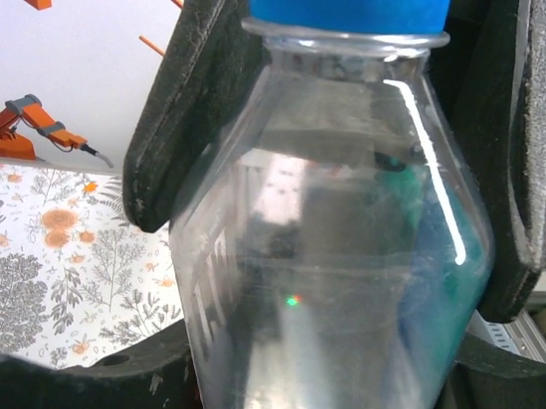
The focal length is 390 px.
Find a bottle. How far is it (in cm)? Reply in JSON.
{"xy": [318, 278], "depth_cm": 5.4}
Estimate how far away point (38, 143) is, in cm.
70.8
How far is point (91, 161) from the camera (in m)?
0.753
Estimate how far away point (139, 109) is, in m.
0.702
